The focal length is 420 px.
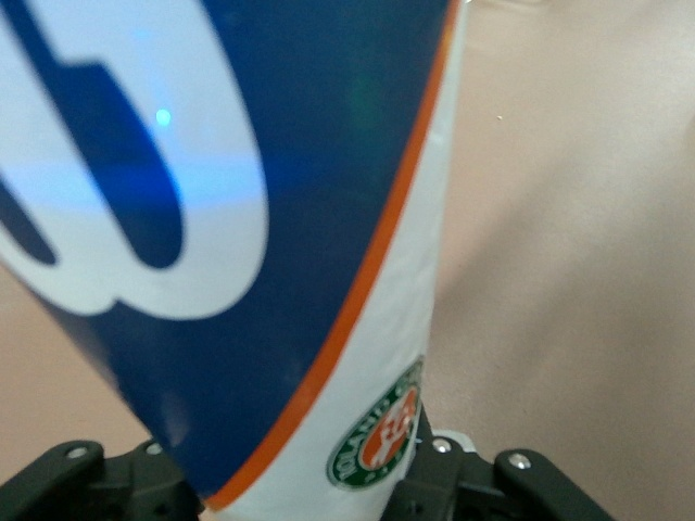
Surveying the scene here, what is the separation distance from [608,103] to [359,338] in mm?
570

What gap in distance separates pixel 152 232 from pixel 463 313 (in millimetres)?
260

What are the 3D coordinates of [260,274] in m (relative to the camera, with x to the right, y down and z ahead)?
(-0.014, 0.001, 0.065)

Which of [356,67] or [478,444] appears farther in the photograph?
[478,444]

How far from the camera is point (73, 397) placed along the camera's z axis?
0.821 feet

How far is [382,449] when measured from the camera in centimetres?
8.5

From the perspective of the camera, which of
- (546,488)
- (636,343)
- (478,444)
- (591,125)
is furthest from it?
(591,125)

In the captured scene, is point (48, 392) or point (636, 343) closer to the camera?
point (48, 392)

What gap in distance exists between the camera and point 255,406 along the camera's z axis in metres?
0.07

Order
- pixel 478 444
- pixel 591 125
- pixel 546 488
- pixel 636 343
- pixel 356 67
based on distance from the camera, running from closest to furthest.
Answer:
pixel 356 67, pixel 546 488, pixel 478 444, pixel 636 343, pixel 591 125

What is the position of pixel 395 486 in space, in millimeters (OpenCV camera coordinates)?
(10, 47, 89)

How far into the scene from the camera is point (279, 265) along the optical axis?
0.07 metres

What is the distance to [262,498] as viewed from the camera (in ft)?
0.27

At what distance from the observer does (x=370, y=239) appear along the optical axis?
2.75 inches

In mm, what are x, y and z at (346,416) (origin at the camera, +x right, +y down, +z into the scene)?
(-1, 28, 78)

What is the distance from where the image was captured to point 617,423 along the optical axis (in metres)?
0.24

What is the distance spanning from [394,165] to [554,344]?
0.842ft

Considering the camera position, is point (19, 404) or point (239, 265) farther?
point (19, 404)

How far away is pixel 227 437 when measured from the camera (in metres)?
0.07

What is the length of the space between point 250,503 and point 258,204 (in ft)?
0.20

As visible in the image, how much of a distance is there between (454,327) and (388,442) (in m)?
0.21

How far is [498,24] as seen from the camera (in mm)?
675

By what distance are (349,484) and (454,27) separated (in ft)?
0.29
